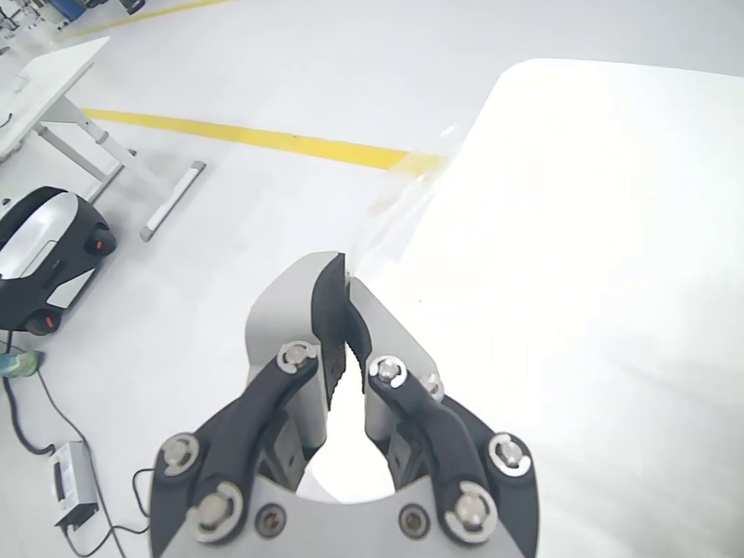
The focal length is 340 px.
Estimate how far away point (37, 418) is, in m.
1.315
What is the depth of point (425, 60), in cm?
149.4
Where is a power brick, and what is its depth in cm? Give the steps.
Location: (72, 484)
Edge pixels: (70, 441), (77, 528)
Size in pixels = sqrt((77 - 70)^2 + (528 - 441)^2) = 87 px
Physical size ≈ 27.9 cm
Distance = focal length * physical size / size in pixels = 340 * 27.9 / 87 = 109.0 cm
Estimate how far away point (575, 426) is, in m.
0.266
